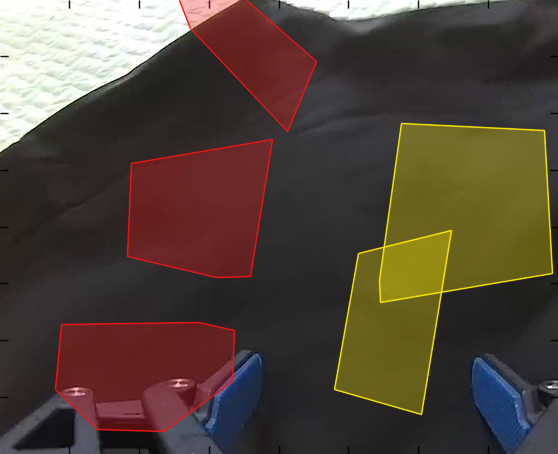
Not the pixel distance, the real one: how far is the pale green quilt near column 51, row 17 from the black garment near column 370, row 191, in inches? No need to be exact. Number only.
16

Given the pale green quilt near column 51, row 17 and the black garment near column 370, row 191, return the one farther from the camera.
pale green quilt

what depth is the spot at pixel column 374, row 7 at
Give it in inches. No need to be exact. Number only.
11

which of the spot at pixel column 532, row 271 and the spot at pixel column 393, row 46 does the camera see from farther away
spot at pixel column 393, row 46

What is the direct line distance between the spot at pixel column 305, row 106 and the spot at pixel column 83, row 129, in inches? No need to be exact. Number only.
5

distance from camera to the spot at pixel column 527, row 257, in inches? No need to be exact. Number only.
6

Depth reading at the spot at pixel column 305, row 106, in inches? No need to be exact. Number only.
8

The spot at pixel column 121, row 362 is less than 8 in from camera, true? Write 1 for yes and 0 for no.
1

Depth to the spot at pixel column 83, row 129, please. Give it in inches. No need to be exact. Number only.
9

